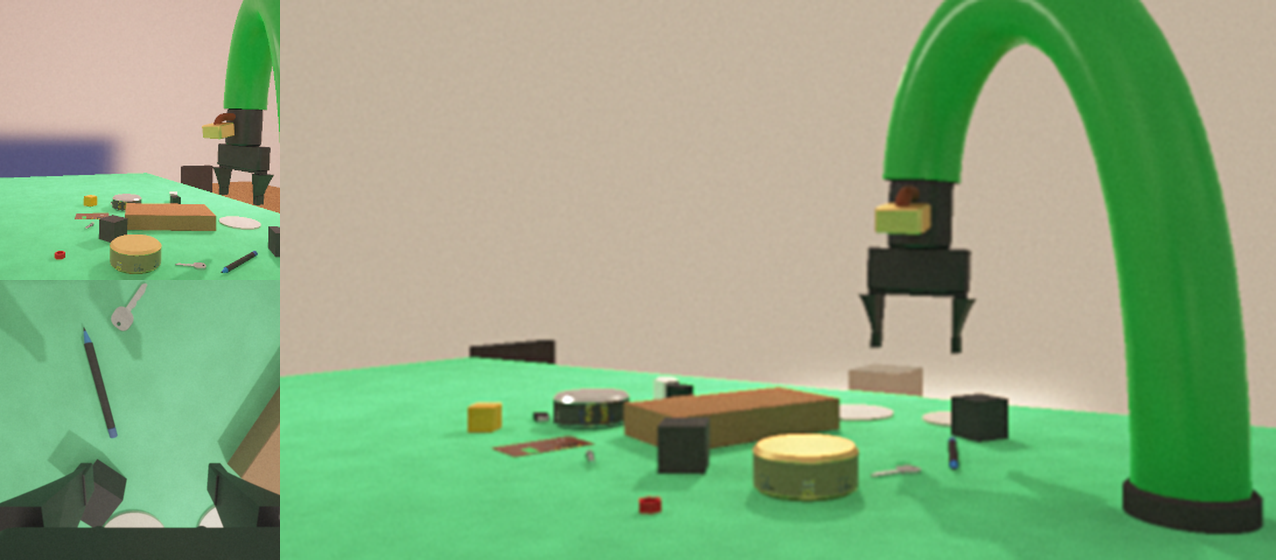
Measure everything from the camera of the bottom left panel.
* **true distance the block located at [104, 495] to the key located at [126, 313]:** 17.7 cm.
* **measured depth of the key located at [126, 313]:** 18.9 cm.
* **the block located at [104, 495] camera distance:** 18.6 cm.
